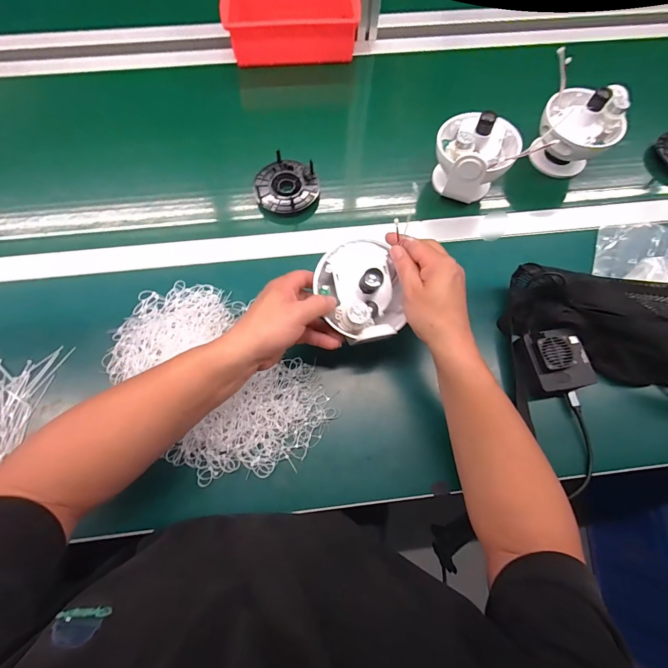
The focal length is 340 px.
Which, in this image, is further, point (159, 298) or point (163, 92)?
point (163, 92)

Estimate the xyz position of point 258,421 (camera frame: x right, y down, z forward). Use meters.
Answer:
(-0.091, 0.106, 0.417)

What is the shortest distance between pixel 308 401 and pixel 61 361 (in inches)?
13.29

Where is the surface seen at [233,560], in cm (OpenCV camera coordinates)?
(-8.6, 19.3, 29.3)

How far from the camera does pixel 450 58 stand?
0.705m

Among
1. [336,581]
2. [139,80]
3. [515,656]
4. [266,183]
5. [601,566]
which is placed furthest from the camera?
[601,566]

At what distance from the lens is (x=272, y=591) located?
0.844ft

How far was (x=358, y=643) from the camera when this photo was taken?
0.215m

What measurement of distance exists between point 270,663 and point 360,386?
0.289m

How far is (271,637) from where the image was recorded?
0.215 meters

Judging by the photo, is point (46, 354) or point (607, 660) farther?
point (46, 354)

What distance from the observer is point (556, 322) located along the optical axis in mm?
443

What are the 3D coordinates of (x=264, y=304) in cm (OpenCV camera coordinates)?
(-6.9, -2.9, 34.2)

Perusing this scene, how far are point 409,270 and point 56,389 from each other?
46.9 cm

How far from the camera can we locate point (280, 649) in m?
0.206

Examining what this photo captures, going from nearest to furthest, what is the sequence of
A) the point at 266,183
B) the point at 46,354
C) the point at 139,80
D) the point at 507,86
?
the point at 46,354
the point at 266,183
the point at 507,86
the point at 139,80

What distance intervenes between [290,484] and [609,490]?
0.986 metres

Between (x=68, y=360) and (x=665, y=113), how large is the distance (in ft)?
3.293

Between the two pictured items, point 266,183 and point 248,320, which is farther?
point 266,183

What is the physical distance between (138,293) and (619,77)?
0.901m

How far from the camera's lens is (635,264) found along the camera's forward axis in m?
0.495

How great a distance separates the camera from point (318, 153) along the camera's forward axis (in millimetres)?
991

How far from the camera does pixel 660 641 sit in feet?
2.628
